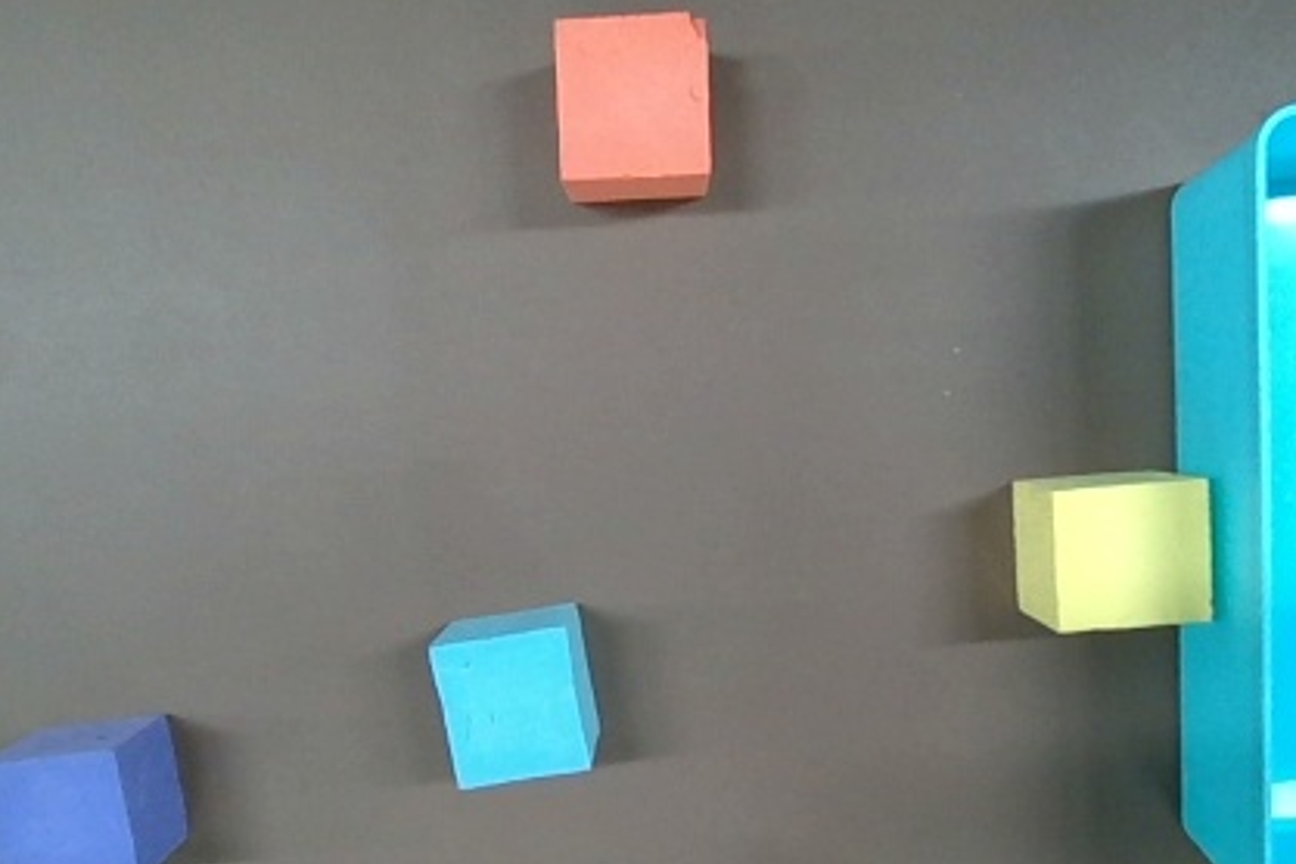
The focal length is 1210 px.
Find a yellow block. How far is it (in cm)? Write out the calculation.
Location: (1111, 542)
Opposite edges: (1018, 558), (1210, 545)
Span in pixels = √((1210 − 1018)² + (558 − 545)²) = 192 px
Real span ≈ 7.7 cm
Depth = focal length × real span / span in pixels = 1210 × 7.7 / 192 = 48.5 cm
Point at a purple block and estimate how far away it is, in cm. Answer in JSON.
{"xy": [79, 800], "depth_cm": 50.9}
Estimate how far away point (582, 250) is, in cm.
53.0
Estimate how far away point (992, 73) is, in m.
0.517
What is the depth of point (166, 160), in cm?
52.7
